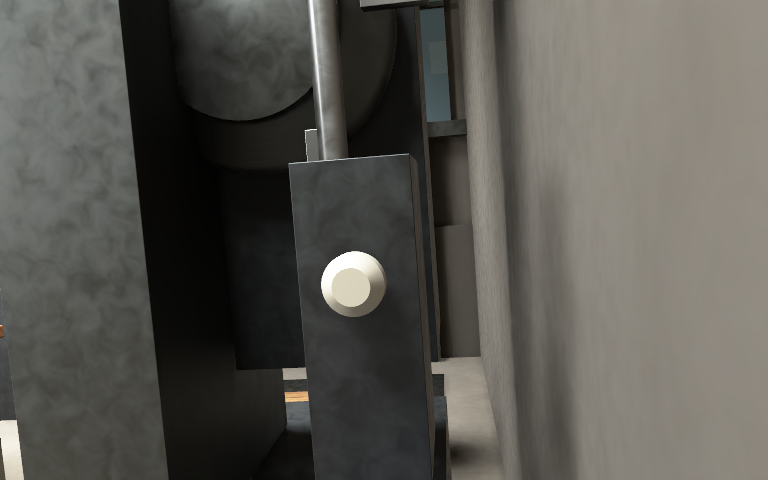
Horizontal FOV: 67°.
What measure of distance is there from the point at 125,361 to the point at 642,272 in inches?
43.45

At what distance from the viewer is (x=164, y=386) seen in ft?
4.267

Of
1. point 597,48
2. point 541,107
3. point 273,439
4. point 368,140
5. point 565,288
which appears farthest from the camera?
point 273,439

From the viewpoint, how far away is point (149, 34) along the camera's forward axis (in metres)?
1.336

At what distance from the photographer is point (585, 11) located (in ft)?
2.495

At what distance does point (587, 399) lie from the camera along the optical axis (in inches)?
35.40

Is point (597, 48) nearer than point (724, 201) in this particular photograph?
No

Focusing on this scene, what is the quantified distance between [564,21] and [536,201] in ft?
1.542

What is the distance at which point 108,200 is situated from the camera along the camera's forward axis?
1254 mm

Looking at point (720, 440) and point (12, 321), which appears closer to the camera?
point (720, 440)

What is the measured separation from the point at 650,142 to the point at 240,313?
4.527ft

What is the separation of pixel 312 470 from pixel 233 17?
4.360ft

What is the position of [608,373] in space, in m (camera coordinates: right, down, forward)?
(0.295, 0.175, 0.763)

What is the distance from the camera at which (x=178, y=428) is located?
1352 mm

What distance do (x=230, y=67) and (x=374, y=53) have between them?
14.31 inches

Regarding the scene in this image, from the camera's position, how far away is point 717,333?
43.8 centimetres

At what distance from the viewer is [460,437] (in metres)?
3.274

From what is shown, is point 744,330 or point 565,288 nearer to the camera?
point 744,330

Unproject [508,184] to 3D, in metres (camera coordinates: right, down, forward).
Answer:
(0.393, -0.175, 1.832)

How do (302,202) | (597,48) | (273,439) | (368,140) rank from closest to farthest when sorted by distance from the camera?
1. (597,48)
2. (302,202)
3. (368,140)
4. (273,439)

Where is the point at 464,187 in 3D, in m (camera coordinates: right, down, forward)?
(0.669, -0.436, 4.823)

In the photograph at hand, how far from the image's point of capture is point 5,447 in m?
3.619

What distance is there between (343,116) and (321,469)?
754 mm
